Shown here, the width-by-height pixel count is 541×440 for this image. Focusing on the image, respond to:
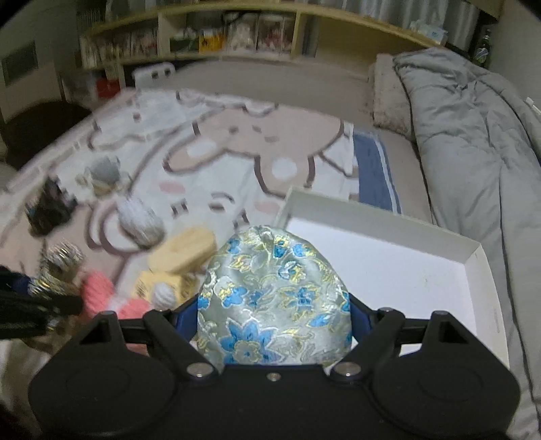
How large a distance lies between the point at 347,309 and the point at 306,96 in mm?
782

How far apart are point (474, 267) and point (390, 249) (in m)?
0.153

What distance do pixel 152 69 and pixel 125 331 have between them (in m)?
1.305

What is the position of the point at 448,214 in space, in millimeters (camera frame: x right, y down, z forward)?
(320, -37, 387)

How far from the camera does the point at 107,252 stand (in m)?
0.279

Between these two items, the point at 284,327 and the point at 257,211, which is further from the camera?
the point at 257,211

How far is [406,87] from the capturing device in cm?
60.3

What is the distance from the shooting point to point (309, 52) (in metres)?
1.085

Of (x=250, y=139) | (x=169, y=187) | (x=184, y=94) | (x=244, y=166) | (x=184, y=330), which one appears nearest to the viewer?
(x=184, y=330)

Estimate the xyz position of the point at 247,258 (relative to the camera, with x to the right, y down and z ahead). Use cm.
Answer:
(-1.4, 1.2, 12.1)

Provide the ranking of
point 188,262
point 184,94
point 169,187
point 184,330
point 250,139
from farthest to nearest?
point 184,94 → point 250,139 → point 169,187 → point 188,262 → point 184,330

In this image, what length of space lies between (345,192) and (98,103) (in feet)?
5.661

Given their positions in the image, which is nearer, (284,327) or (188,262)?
(284,327)

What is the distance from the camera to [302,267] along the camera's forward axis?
0.119 meters

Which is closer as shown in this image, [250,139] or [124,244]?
[124,244]

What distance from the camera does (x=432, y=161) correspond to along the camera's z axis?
47.1 centimetres

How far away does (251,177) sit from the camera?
0.407m

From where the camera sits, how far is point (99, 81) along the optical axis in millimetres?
1139

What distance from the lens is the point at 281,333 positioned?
3.98 inches

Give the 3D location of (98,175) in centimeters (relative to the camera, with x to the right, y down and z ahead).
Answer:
(-28.6, -9.3, 32.2)

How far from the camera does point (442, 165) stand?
438mm

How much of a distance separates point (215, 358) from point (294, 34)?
1166mm

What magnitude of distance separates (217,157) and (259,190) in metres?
0.120
